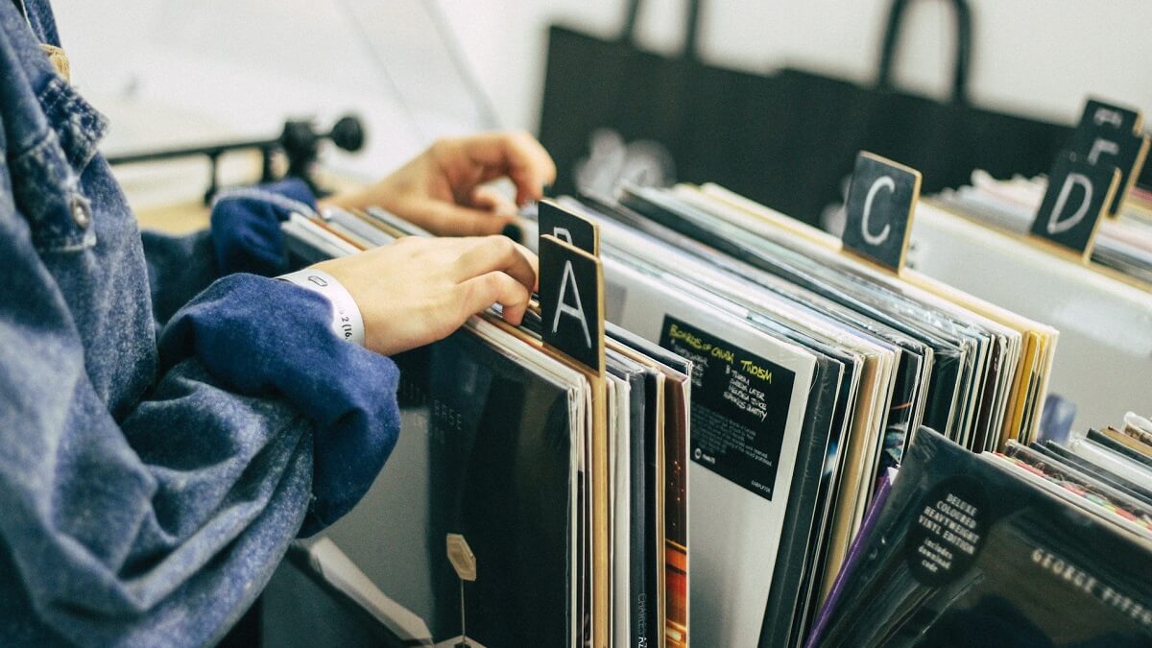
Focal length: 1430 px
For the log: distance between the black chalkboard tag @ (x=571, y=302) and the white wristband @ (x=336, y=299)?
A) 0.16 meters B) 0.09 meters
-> A
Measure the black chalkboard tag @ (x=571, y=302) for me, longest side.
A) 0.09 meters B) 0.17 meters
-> A
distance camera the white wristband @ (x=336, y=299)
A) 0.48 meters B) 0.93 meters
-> B
